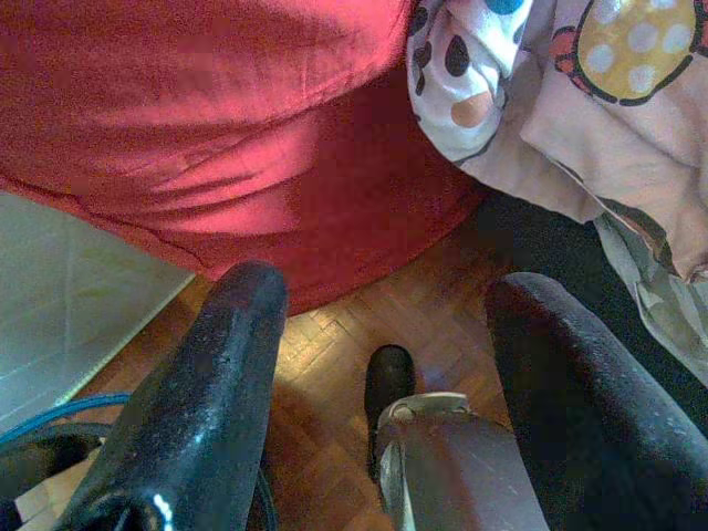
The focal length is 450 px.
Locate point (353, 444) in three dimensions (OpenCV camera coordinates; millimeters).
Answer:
(2, 255, 633)

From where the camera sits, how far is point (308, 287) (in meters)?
0.53

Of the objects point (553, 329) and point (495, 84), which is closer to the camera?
point (553, 329)

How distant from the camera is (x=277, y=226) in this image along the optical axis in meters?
0.37

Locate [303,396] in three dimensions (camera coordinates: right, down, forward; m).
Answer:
(-0.071, 0.192, 0.650)

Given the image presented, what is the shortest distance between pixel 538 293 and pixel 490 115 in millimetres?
225

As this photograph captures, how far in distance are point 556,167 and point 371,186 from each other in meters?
0.17

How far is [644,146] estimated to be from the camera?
0.26m

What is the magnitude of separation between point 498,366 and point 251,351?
0.06 meters

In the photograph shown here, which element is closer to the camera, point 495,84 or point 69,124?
point 69,124

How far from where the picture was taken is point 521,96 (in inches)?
10.90

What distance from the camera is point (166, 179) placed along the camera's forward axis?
23.7cm

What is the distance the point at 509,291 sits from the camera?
95 millimetres

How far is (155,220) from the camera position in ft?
0.94

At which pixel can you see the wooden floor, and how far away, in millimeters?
(332, 366), 656 millimeters

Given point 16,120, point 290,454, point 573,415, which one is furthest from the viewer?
point 290,454

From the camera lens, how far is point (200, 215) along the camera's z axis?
11.89 inches

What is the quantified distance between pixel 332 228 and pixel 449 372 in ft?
1.05
